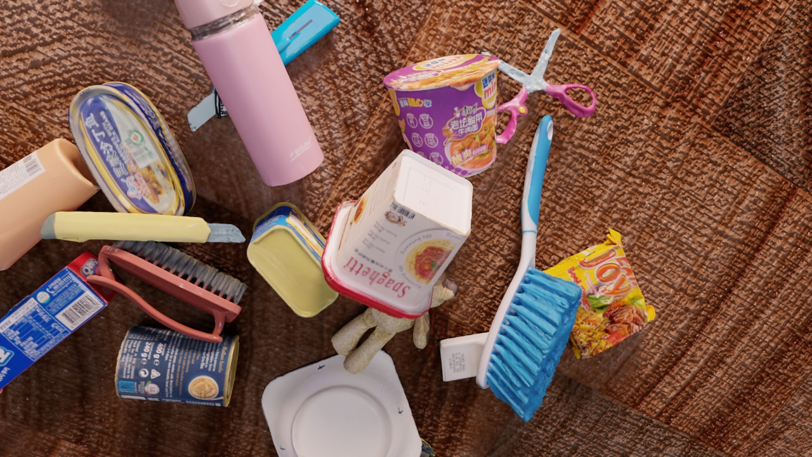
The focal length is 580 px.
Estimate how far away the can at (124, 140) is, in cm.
56.1
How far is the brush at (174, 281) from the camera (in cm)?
58.7
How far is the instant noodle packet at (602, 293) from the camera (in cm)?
67.0
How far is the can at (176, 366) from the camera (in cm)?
61.4
